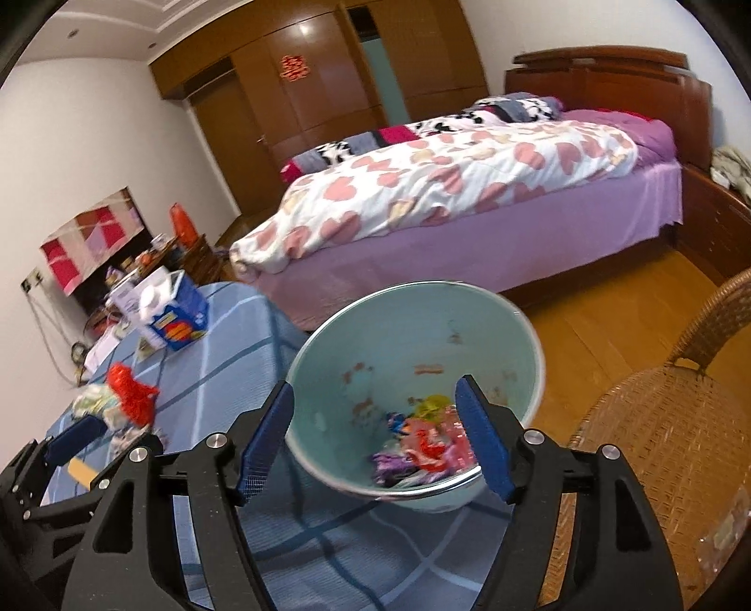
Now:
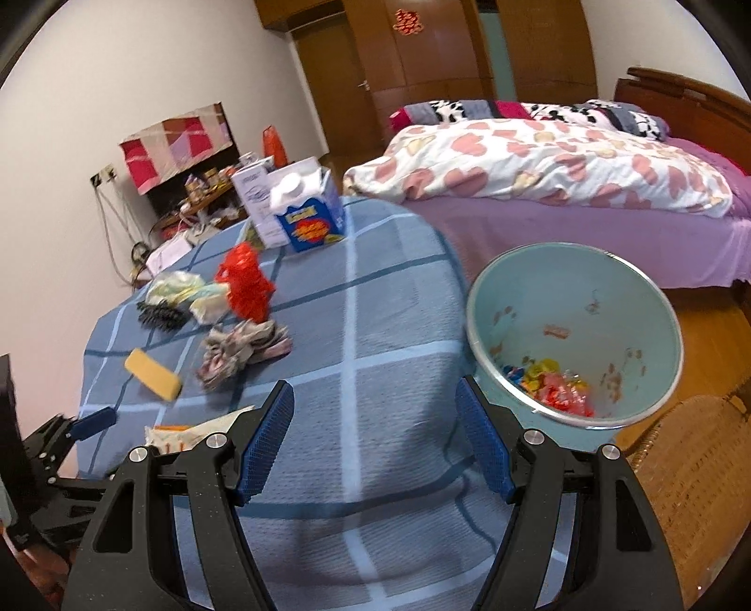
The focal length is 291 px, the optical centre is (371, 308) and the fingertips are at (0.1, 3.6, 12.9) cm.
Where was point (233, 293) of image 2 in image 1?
[123, 404]
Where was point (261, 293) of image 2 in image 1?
[142, 400]
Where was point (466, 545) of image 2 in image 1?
[335, 597]
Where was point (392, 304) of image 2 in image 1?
[226, 397]
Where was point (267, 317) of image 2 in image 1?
[151, 420]
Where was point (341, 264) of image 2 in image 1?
[199, 361]
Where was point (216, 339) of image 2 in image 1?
[116, 444]
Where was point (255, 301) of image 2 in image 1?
[139, 408]
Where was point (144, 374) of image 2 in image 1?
[81, 477]
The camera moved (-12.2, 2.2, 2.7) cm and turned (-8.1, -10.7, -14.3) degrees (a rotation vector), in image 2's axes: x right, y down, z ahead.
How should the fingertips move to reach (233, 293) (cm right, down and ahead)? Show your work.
Same point in image 1: (123, 404)
Lens distortion: too large to triangulate
Estimated depth: about 27.3 cm
Right of the camera: about -14.2 cm
Down from the camera: about -1.5 cm
From the fingertips = (right, down, depth) - fingertips = (-14.2, -1.5, 27.3) - (0.1, 3.6, 12.9) = (-14.3, -5.1, 14.4) cm
Would closing now pinch that exact spot? no
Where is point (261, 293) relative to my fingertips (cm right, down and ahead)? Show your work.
Same point in image 1: (142, 400)
Lens distortion: too large to triangulate
Estimated depth: about 28.1 cm
Right of the camera: about -11.2 cm
Down from the camera: about -1.5 cm
From the fingertips = (right, down, depth) - fingertips = (-11.2, -1.5, 28.1) - (0.1, 3.6, 12.9) = (-11.3, -5.1, 15.2) cm
Would closing now pinch that exact spot? no
